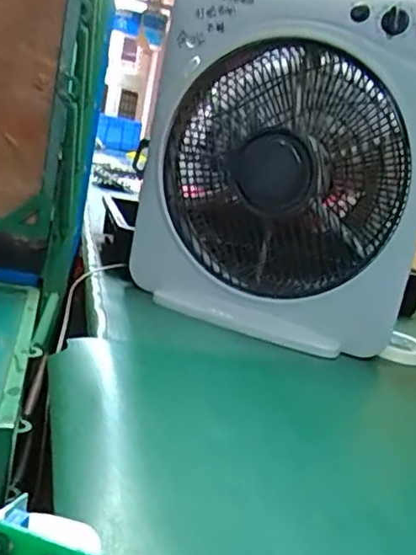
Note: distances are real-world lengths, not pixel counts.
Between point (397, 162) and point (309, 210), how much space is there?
113 millimetres

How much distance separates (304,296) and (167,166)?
24.5cm

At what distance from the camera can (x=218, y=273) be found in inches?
31.23

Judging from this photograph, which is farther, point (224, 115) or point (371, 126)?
point (224, 115)

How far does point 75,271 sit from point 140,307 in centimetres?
42.4

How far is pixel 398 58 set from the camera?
66.0cm

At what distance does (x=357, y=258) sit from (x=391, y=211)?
0.07 meters

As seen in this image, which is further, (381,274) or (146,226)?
(146,226)

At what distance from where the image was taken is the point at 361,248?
2.381ft

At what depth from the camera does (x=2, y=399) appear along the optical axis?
0.71 metres

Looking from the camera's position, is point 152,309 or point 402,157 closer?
point 402,157

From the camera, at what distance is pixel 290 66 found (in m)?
0.72

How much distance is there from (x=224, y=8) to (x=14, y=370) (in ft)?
1.69

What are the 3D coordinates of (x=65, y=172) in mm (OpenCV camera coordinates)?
(-244, -180, 1062)

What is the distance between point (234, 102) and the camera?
770mm

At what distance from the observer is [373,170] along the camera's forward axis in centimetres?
71.1

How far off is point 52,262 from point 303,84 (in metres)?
0.60

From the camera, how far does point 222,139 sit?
786 mm

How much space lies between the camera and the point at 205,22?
0.74 metres

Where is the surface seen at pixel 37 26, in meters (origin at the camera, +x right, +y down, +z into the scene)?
(-0.256, -0.378, 0.943)

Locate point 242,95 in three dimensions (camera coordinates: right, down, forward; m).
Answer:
(0.044, -0.226, 0.764)
